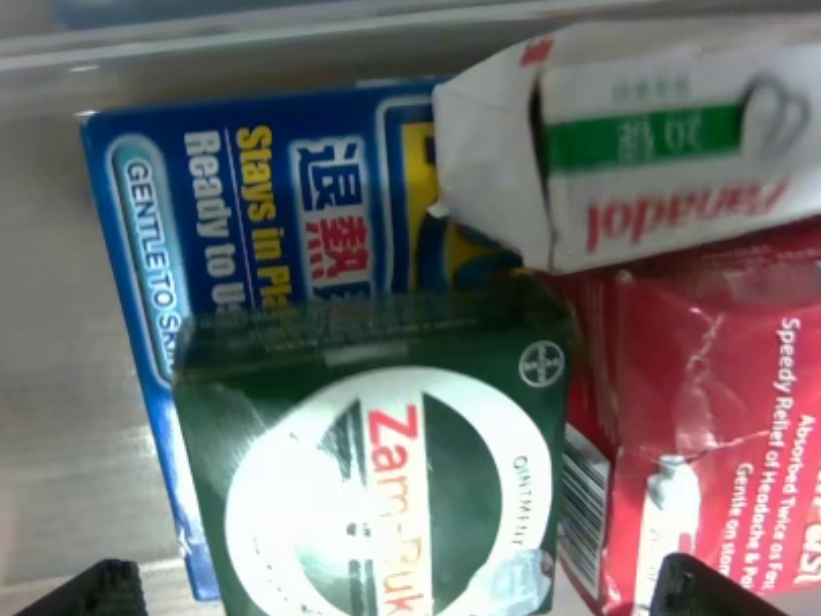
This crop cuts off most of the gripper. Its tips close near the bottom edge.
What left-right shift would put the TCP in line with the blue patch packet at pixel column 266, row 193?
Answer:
left 1.9 centimetres
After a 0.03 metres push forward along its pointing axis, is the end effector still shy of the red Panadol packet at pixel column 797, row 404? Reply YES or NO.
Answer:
NO
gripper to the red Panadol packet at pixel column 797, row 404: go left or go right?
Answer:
right
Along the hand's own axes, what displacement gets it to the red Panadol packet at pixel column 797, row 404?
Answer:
right 6.5 centimetres / up 2.1 centimetres / forward 1.7 centimetres
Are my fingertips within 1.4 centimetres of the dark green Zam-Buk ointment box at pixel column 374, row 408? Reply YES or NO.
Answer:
NO
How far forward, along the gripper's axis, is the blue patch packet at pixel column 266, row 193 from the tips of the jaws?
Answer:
4.3 centimetres
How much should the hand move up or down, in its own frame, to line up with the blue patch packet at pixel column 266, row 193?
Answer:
up 4.8 centimetres
